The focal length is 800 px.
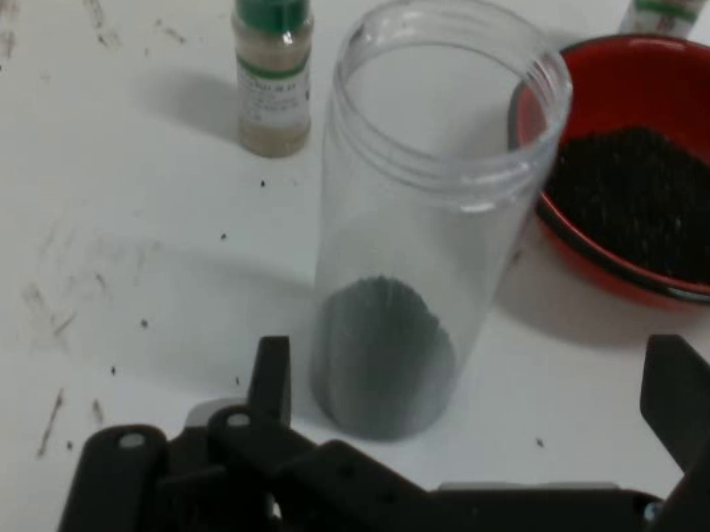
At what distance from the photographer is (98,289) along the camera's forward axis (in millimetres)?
364

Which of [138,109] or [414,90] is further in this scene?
[138,109]

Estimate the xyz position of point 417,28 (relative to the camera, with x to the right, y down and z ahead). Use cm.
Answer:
(1.7, -6.5, 22.0)

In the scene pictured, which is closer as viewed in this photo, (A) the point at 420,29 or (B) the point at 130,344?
(A) the point at 420,29

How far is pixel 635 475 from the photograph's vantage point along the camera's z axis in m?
0.335

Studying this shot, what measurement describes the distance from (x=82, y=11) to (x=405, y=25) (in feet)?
1.020

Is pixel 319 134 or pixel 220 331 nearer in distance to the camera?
pixel 220 331

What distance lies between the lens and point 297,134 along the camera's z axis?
410 mm

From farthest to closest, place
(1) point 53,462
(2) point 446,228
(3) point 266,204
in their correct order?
(3) point 266,204
(1) point 53,462
(2) point 446,228

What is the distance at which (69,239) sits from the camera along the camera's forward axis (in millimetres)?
378

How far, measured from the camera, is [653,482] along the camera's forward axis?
1.097 ft

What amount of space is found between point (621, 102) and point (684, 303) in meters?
0.137

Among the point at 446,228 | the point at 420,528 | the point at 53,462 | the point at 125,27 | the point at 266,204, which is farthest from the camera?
the point at 125,27

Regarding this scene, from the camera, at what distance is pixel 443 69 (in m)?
0.225

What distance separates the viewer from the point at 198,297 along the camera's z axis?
0.367 meters

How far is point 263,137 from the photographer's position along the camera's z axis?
0.405 meters

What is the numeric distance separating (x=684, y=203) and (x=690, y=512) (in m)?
0.304

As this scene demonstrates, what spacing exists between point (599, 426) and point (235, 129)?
23.3 cm

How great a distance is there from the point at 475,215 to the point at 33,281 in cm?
23.8

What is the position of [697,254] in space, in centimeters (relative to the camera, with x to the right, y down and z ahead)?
(15.1, -0.5, 36.2)

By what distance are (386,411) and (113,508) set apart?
205mm

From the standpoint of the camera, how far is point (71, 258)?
37.3 cm

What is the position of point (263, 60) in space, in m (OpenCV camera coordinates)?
(-0.042, -0.094, 0.366)
